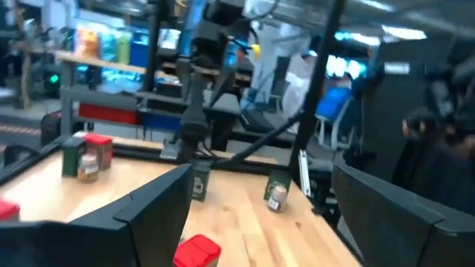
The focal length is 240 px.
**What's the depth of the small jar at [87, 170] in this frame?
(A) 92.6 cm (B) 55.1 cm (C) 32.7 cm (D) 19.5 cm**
(B)

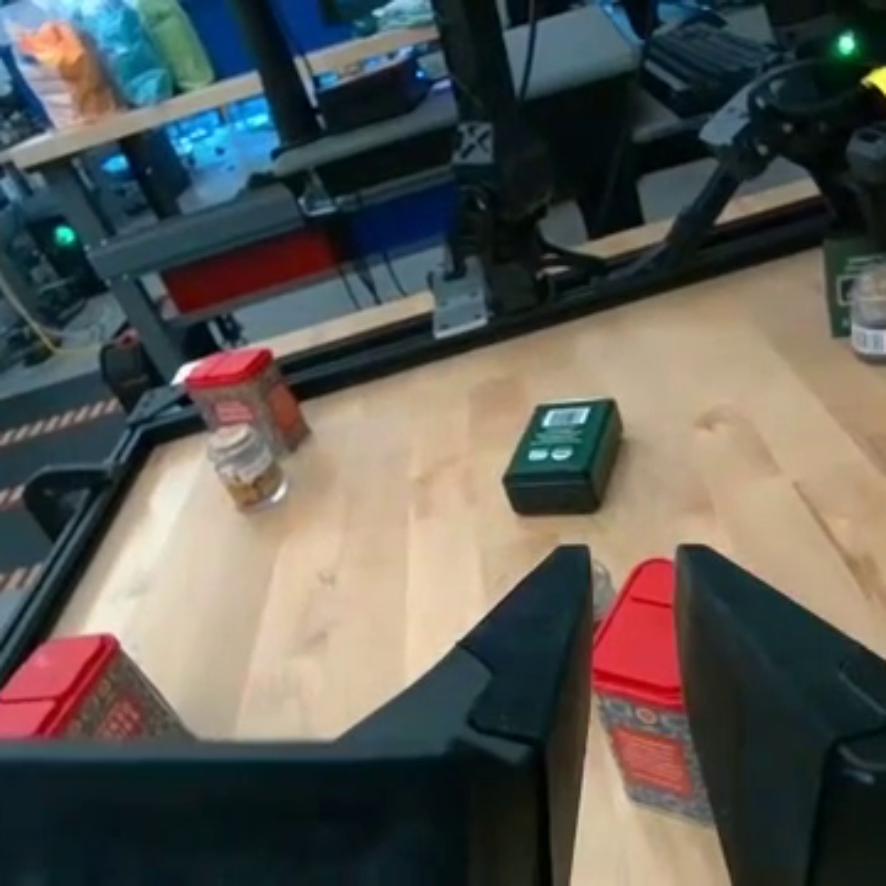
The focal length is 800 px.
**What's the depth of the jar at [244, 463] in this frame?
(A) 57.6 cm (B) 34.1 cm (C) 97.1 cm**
(A)

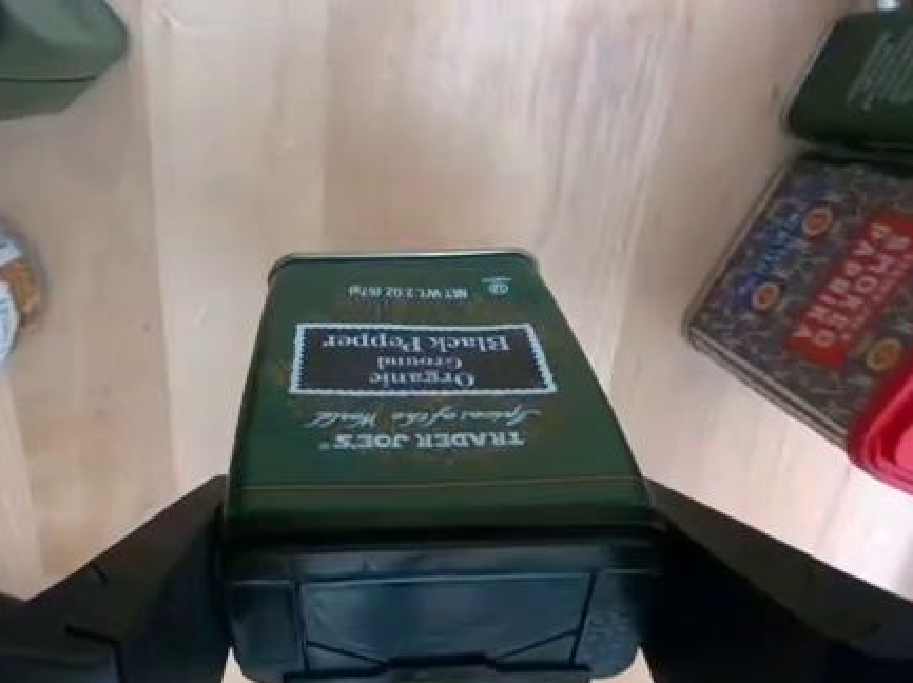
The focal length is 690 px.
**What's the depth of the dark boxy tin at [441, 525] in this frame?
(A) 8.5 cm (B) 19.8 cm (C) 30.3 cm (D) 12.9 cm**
(A)

